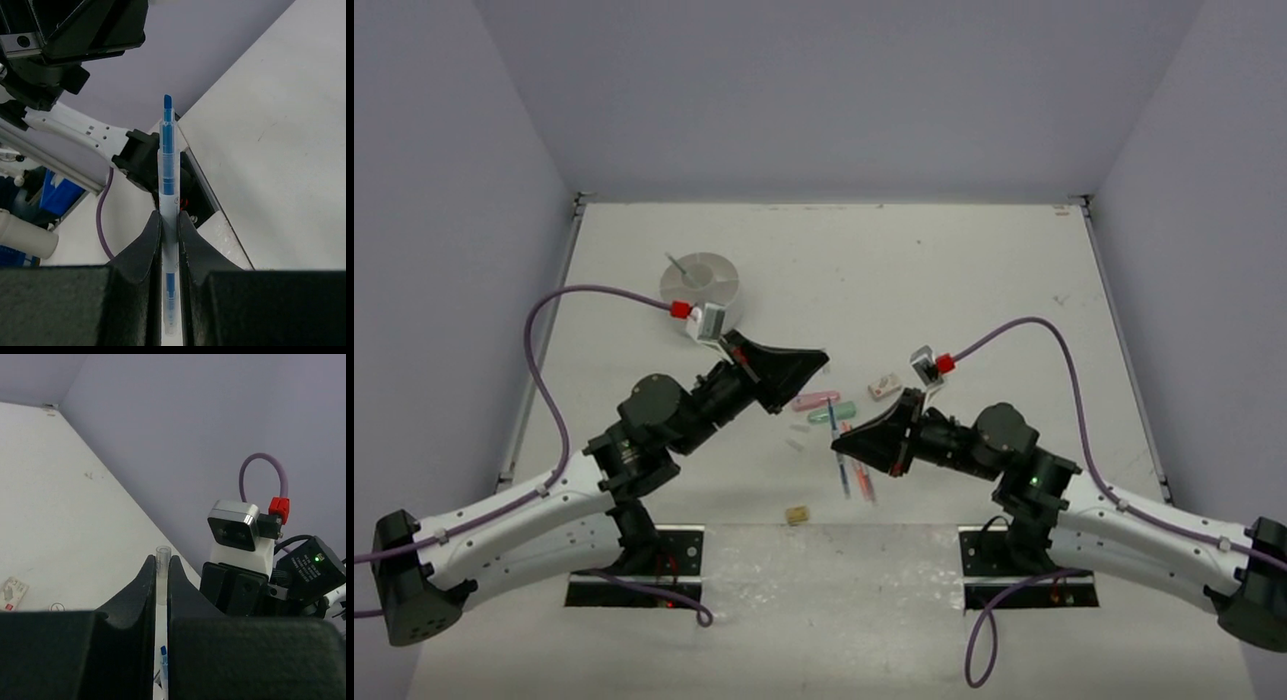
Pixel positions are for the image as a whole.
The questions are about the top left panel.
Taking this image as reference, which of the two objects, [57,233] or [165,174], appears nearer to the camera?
[165,174]

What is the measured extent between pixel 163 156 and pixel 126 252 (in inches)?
2.04

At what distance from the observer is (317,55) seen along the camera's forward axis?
0.478 metres

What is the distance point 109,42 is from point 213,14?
1.908 ft

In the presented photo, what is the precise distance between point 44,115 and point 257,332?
504mm

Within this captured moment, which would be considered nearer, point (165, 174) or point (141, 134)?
point (165, 174)

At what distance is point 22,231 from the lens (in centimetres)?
78.6

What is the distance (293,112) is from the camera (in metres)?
0.451

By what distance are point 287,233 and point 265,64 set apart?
373 mm

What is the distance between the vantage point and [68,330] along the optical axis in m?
0.030

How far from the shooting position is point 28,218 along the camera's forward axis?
1376 mm

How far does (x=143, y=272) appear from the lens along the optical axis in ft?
0.241

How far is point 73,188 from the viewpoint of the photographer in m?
1.044

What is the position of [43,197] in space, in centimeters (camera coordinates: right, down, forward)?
(-49.6, 9.2, 107.6)

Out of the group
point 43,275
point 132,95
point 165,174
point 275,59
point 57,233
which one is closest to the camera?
point 43,275

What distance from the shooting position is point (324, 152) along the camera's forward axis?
14.79 inches

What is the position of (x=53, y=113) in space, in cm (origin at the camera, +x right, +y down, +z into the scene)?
(-19.8, -9.9, 47.1)

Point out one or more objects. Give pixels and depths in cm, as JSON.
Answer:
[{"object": "pen", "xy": [167, 155], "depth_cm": 12.8}]
